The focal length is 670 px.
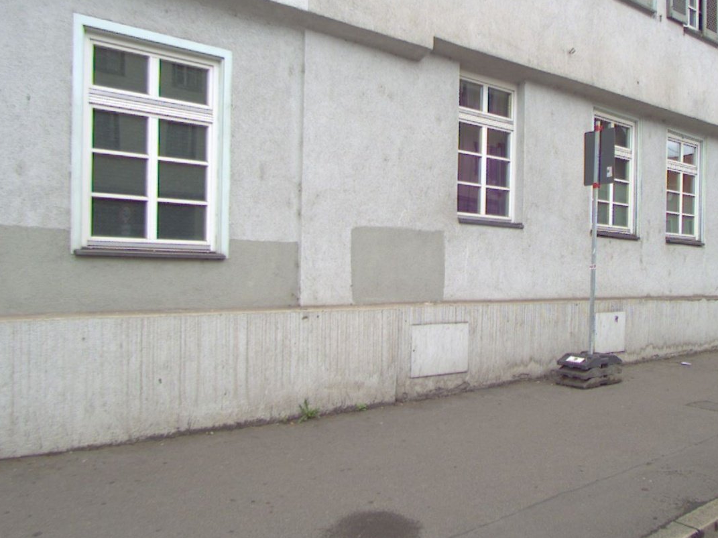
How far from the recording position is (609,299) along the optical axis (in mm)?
8735

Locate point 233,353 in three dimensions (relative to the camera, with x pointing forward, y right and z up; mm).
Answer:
(5549, -1021, -671)

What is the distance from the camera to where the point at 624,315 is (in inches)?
353

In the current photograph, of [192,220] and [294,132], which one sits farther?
[294,132]

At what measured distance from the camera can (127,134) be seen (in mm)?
5340

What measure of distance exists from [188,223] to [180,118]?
2.73ft

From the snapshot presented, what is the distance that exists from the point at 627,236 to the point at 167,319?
6703mm

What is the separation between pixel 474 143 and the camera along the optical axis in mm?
7905

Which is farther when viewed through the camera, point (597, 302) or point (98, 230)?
point (597, 302)

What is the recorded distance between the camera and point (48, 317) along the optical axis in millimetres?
4770

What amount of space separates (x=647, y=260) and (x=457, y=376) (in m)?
4.22

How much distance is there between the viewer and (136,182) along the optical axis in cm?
538

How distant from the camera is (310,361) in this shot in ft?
19.6

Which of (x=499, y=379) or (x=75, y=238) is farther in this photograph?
(x=499, y=379)

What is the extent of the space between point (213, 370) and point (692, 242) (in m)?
8.19

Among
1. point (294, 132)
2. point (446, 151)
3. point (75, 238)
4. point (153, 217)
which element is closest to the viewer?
point (75, 238)

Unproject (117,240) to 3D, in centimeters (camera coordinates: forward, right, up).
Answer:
(525, -184, 21)

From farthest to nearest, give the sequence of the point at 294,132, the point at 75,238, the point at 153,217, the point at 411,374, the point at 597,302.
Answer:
the point at 597,302 > the point at 411,374 > the point at 294,132 > the point at 153,217 > the point at 75,238

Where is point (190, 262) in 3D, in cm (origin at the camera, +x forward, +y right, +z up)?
(552, -136, 5)

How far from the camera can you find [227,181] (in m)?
5.74

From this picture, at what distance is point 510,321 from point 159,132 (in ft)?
14.1

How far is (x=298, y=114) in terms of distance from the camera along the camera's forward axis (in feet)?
20.0

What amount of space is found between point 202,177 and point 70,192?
1.04 m
